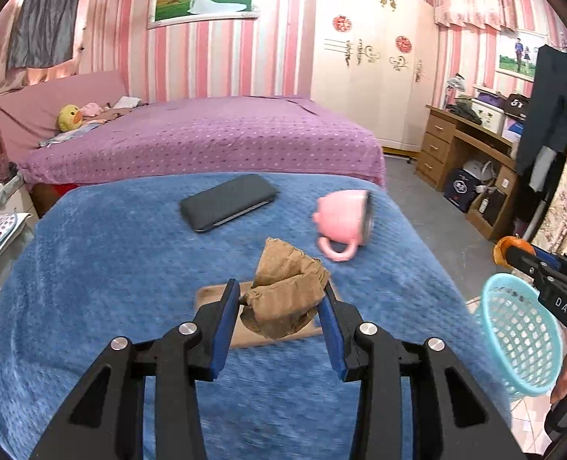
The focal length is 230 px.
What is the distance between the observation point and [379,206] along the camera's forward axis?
1.315 ft

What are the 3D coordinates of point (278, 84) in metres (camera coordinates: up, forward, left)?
(1.745, 2.438, 0.051)

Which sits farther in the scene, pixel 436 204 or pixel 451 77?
pixel 451 77

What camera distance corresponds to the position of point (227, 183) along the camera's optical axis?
0.395 metres

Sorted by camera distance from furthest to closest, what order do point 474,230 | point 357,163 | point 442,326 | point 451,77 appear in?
point 451,77
point 474,230
point 357,163
point 442,326

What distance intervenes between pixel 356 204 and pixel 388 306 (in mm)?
131

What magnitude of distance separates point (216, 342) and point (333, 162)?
1.027 m

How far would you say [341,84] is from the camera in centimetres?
198.4

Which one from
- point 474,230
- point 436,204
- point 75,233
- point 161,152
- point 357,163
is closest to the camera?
point 75,233

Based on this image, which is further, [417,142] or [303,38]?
[417,142]

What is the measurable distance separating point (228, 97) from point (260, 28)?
3.322 feet

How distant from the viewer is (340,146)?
0.972 m

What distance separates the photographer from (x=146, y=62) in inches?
75.73

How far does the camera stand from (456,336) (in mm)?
198

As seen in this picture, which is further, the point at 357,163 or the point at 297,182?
the point at 357,163

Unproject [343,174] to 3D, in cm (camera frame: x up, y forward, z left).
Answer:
(25.9, 104.3, -28.0)

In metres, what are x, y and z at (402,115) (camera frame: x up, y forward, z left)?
(1.314, 2.229, -1.381)

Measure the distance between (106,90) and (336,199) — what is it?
2.815 m

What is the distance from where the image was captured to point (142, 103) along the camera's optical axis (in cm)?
209.4

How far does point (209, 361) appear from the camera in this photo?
63 millimetres

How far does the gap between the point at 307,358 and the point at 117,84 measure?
125.04 inches

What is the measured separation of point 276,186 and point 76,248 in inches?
14.44

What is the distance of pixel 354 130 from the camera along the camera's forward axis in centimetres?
101.7
